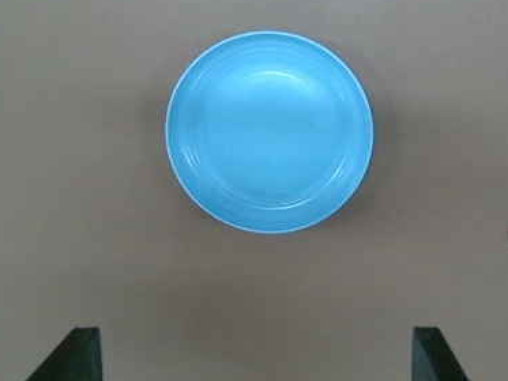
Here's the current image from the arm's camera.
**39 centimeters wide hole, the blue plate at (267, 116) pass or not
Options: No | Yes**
Yes

